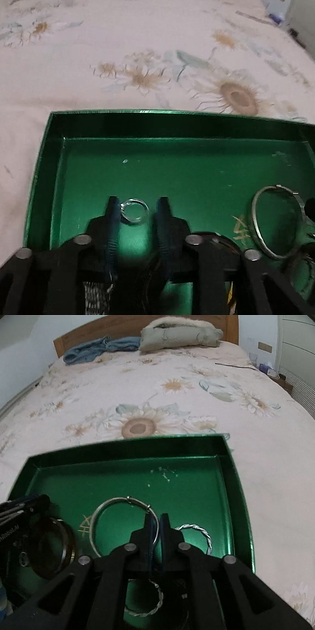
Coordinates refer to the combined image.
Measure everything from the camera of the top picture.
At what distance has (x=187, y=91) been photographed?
0.664 feet

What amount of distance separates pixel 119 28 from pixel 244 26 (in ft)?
1.260

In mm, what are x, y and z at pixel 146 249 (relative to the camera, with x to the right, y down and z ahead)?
(-6, 62, 122)

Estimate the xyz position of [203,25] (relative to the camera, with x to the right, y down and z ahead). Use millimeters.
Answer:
(109, -286, 351)

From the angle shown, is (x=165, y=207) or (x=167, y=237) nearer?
(x=167, y=237)

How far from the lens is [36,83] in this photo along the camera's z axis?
0.180 metres

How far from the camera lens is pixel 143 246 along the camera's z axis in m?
0.123

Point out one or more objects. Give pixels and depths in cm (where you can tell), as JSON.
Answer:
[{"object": "plain silver bangle", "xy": [260, 220]}, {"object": "small clear ring", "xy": [133, 212]}, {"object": "pale floral bedspread", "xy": [37, 77], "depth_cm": 18.6}, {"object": "shiny green tray", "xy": [165, 117], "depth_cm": 15.1}]

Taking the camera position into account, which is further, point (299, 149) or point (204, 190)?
point (299, 149)

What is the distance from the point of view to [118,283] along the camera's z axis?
106 millimetres

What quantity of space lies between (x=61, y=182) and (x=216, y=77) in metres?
0.217

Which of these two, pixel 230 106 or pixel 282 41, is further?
pixel 282 41

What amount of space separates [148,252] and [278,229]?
4.57 inches

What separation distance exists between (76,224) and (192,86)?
0.182 meters

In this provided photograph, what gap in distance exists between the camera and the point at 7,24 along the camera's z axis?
278 millimetres

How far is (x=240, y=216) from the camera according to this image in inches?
5.70

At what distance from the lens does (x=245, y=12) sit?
57.5 centimetres

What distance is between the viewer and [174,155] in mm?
163
